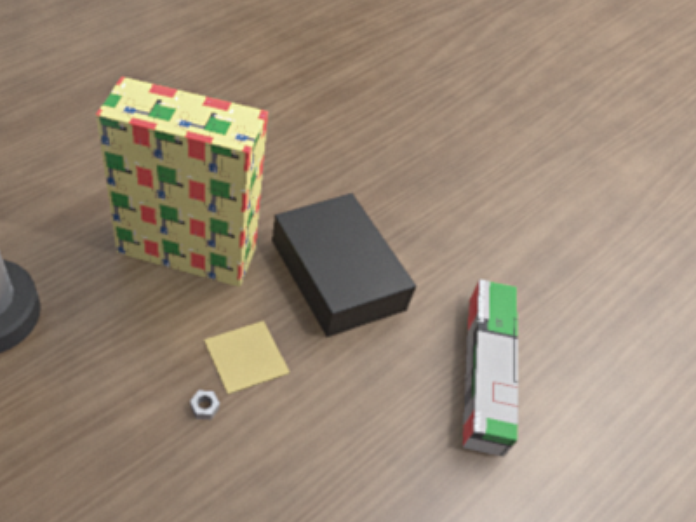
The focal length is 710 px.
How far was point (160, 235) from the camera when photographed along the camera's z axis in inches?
30.75

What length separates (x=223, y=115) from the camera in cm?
68.8

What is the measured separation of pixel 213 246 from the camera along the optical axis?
2.544ft

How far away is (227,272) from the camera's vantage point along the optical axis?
2.642 feet

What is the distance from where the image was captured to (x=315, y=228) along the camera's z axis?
0.831 m

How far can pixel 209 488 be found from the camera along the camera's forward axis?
2.183ft

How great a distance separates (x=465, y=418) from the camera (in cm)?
75.6
